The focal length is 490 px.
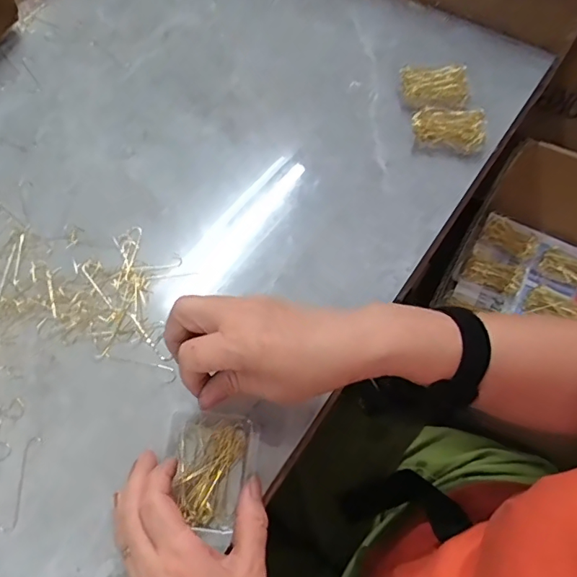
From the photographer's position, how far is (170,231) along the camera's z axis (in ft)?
1.494

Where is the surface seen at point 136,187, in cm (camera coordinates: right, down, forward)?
(-15.2, -10.0, 48.6)

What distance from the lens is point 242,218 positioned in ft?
1.545

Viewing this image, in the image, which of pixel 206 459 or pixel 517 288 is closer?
pixel 206 459

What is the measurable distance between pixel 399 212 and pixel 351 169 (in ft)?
0.224

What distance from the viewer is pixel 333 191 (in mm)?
494

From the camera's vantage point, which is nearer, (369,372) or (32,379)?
(369,372)

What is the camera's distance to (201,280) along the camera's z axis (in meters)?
0.431

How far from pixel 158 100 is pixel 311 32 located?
23.0 cm

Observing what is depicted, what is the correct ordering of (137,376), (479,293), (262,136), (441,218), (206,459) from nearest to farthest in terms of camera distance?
(206,459) → (137,376) → (441,218) → (262,136) → (479,293)

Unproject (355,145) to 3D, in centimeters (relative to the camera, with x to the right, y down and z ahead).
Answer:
(7.1, -15.1, 52.7)

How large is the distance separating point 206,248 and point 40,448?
21.2 cm

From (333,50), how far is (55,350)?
487 mm

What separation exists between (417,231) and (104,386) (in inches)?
12.39

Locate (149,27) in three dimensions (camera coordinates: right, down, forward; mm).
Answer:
(-175, -328, 618)

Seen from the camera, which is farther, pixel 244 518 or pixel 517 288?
pixel 517 288

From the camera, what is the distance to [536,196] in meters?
0.695

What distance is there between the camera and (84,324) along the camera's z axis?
1.317ft

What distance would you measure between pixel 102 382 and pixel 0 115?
0.350m

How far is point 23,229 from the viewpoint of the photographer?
45.3 cm

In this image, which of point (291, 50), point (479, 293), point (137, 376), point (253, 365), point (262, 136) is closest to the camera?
point (253, 365)

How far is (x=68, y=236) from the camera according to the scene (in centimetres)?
45.1

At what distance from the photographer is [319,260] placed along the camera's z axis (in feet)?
1.463
